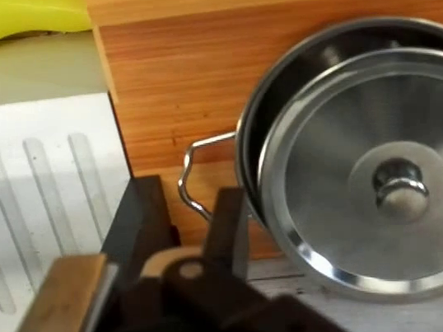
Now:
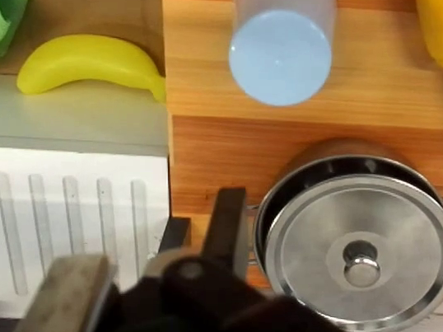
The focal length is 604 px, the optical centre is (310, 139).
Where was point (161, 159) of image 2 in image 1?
[100, 97]
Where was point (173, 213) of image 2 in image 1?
[134, 172]
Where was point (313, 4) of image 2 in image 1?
out of view
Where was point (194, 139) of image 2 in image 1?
[138, 58]
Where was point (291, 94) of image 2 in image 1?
out of view
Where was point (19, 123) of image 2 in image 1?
out of view
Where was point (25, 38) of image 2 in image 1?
out of view
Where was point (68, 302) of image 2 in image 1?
on the gripper
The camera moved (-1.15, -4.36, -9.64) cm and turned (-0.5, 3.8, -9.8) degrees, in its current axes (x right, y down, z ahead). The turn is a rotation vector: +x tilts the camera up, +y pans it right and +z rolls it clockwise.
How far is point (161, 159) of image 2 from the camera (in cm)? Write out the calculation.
Same point in image 1: (100, 97)
Lens distortion: small
With the camera's turn undone = (100, 97) rotated by (0.5, -3.8, 9.8) degrees = (65, 51)
Disparity in y = 51 − 159 = -108 px
Pixels from centre = 51 − 139 = -88 px
Depth = (focal length × move down − pixels from centre × move ahead) / disparity = (604 × (-4.36) − (-88) × (-9.64)) / (-108) = (-2633.44 − 848.32) / (-108) = -3481.76 / (-108) = 32.2 cm
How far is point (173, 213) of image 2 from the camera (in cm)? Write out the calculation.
Same point in image 1: (134, 172)
Lens distortion: small
With the camera's turn undone = (134, 172) rotated by (0.5, -3.8, 9.8) degrees = (87, 133)
Disparity in x = 87 − 173 = -86 px
Pixels from centre = 87 − 310 = -223 px
Depth = (focal length × move right − pixels from centre × move ahead) / disparity = (604 × (-1.15) − (-223) × (-9.64)) / (-86) = (-694.6 − 2149.72) / (-86) = -2844.32 / (-86) = 33.1 cm
